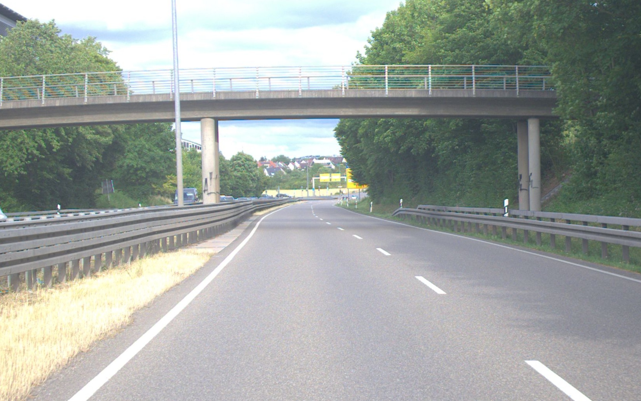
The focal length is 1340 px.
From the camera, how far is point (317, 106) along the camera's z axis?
2253 inches

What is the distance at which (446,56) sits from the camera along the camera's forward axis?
74761 millimetres

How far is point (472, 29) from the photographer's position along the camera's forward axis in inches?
2561

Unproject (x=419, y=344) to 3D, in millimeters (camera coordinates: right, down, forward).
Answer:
(986, 1418, 13311)

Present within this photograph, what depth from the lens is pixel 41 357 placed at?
37.7 ft

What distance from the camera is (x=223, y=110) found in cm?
5766

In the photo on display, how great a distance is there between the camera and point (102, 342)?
13.2 meters

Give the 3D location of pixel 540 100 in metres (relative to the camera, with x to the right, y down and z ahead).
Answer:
(9.20, -4.14, 56.11)

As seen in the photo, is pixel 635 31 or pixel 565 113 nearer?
pixel 635 31

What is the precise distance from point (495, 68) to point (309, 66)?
12968 millimetres

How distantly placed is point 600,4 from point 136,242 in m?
17.0

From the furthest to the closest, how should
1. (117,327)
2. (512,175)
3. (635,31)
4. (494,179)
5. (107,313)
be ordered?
(494,179) → (512,175) → (635,31) → (107,313) → (117,327)

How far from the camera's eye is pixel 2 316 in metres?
16.7

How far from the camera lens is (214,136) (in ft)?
190

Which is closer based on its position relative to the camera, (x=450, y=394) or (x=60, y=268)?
(x=450, y=394)

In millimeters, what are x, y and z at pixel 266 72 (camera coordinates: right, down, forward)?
(-2265, -5337, 56326)

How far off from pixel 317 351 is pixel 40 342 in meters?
2.60

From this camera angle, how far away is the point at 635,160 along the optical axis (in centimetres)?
4453

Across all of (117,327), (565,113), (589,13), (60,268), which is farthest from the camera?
(565,113)

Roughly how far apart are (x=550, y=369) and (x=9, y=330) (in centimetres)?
606

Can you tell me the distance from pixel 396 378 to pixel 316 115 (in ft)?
163

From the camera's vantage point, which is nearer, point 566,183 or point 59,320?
point 59,320

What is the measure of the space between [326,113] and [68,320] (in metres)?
43.2
